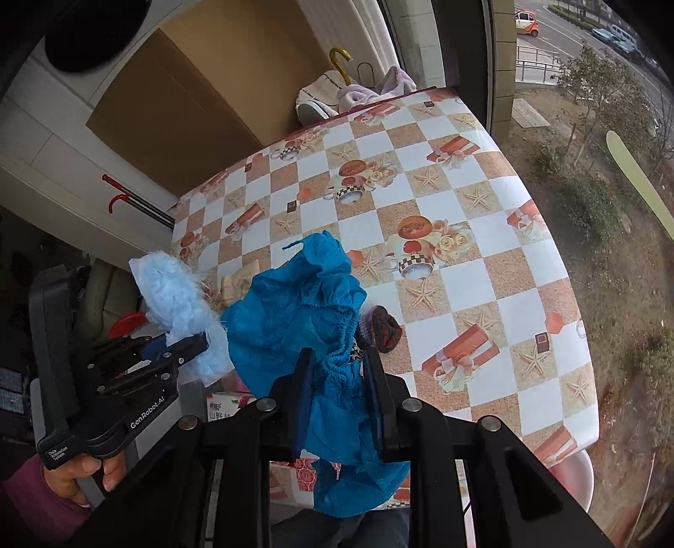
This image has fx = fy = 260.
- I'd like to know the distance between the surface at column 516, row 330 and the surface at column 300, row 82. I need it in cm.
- ~100.1 cm.
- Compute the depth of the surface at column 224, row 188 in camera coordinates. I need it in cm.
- ~47.7 cm.
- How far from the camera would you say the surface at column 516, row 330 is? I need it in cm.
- ~29.4 cm.
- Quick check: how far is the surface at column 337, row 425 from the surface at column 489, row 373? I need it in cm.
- ~27.8 cm.
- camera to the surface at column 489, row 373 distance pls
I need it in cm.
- ~28.8 cm.
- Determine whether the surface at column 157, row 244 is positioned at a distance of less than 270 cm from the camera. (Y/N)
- Y.
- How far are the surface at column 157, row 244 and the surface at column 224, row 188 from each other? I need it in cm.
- ~93.3 cm.
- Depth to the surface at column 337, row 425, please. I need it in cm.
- ~10.1 cm.
